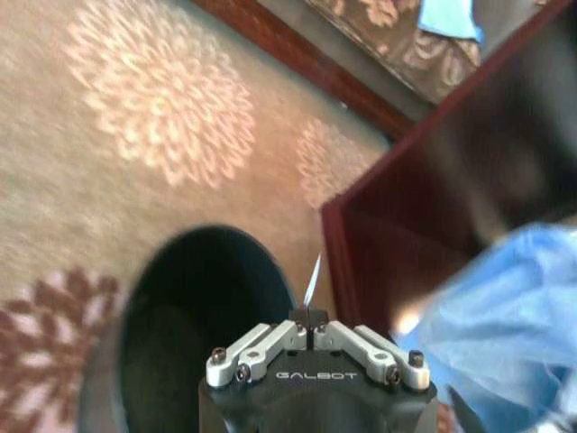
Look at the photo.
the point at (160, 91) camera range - 0.70 m.
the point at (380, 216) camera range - 0.94 m.
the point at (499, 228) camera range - 1.12 m.
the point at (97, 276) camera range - 0.49 m.
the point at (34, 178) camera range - 0.48 m.
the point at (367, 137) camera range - 1.29 m.
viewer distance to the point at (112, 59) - 0.65 m.
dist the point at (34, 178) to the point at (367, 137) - 1.12 m.
